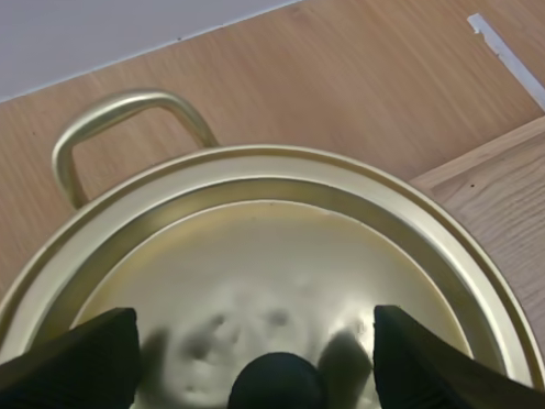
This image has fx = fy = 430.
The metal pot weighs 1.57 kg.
From this vantage point, how far off is the lid seen at (x=271, y=252), in m? 0.143 m.
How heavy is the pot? 1.57 kg
Is the camera more than 0.16 m away from the spot at (x=358, y=119)? Yes.
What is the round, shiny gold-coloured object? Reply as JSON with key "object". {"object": "pot with a lid"}
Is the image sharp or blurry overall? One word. Sharp
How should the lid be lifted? Grip the black knob, lift straight up
